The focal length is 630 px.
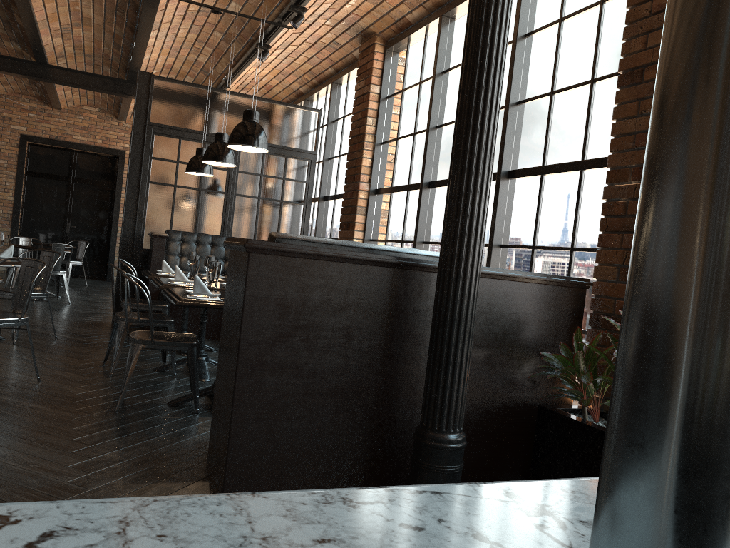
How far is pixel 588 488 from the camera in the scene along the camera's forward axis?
2.32 ft

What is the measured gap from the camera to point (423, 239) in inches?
232

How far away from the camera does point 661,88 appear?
0.91ft

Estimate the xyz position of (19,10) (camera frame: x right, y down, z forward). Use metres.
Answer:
(-3.92, -2.99, 7.17)

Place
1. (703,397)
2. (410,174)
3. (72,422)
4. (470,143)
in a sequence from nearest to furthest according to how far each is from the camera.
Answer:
(703,397) → (470,143) → (72,422) → (410,174)

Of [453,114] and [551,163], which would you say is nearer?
[551,163]

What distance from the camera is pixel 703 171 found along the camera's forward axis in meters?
0.25

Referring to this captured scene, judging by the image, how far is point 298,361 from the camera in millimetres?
2915

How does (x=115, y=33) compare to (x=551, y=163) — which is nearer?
(x=551, y=163)

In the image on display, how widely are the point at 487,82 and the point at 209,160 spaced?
3.01m

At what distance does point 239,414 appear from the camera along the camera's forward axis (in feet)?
9.26

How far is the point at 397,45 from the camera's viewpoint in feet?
22.2

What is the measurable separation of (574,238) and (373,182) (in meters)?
3.30

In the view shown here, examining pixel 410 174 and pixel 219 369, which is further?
pixel 410 174

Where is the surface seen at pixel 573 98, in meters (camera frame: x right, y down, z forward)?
(1.38, -1.16, 4.18)

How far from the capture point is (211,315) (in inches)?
286

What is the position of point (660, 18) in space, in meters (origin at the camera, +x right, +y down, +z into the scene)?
(1.55, -1.34, 3.31)

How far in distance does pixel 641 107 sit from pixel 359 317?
74.5 inches

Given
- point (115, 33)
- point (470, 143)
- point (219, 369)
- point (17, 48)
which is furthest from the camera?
point (17, 48)

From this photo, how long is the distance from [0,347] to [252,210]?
361 centimetres

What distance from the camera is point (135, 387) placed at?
4.62 metres

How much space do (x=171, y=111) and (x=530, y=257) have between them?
531 centimetres

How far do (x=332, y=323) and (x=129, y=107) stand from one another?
34.8ft
